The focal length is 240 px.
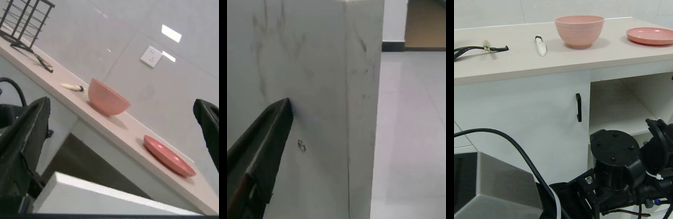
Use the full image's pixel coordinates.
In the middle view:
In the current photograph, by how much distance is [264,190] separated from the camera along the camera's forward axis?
0.092m

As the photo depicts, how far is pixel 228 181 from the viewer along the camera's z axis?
8.1 centimetres

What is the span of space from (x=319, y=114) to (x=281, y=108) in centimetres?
1.8

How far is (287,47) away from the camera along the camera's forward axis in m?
0.115

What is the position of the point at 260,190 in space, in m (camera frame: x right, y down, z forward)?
(-0.027, 0.029, 0.089)

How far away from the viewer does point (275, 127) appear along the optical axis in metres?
0.106

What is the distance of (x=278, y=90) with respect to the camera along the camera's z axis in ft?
0.463

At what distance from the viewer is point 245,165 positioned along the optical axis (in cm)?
8.7

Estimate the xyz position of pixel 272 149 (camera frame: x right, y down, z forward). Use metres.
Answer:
(-0.026, 0.016, 0.101)

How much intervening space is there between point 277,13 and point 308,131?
0.059 metres

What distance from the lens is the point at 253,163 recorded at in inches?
3.43

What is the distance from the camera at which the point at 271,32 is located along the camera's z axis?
124 mm
